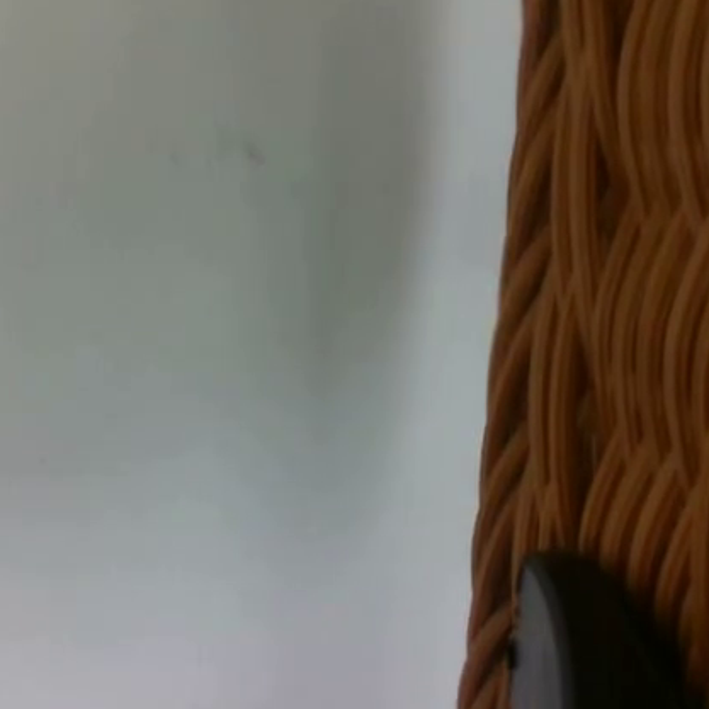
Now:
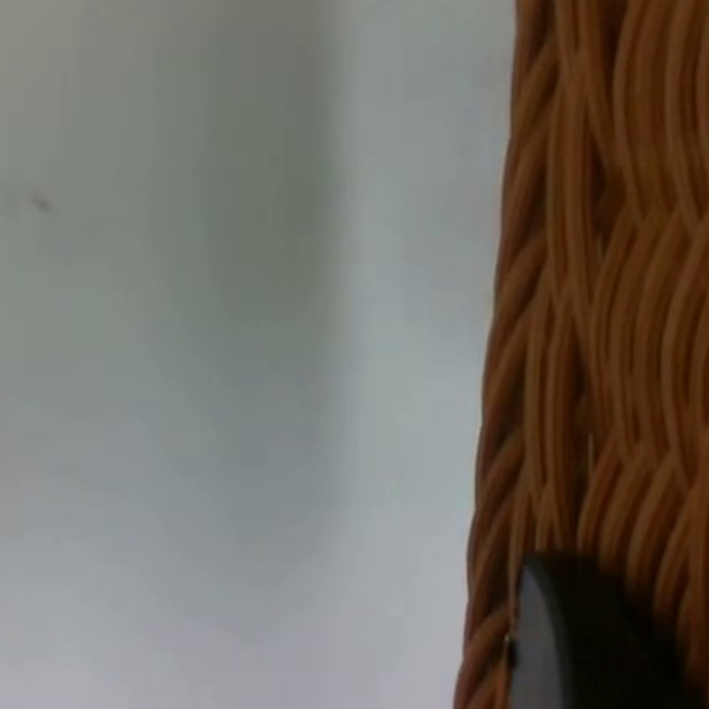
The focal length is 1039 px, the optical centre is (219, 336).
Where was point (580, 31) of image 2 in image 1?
moved
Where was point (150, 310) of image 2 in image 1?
[335, 277]
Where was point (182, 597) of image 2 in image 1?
[319, 567]
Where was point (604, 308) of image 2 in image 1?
moved
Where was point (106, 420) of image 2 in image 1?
[279, 380]
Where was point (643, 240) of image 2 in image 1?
moved
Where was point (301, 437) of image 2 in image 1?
[448, 426]
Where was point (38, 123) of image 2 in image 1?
[267, 74]
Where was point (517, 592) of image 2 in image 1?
on the gripper
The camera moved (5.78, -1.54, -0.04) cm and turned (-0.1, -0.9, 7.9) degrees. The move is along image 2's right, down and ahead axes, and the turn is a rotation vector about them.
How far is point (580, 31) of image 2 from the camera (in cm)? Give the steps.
In image 1: it moved, so can't triangulate
Estimated depth ≈ 12.6 cm
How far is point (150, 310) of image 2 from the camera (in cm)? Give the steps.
In image 1: (335, 277)
Lens distortion: small
With the camera's turn undone = (335, 277) rotated by (0.1, 0.9, -7.9) degrees = (342, 259)
Shift in x = 342 - 150 = 192 px
Pixels from centre = 342 - 219 = 123 px
Depth = (focal length · move right - pixels from centre · move ahead) / shift = (1039 · 5.78 - 123 · (-0.04)) / 192 = (6005.42 - (-4.92)) / 192 = 6010.34 / 192 = 31.3 cm
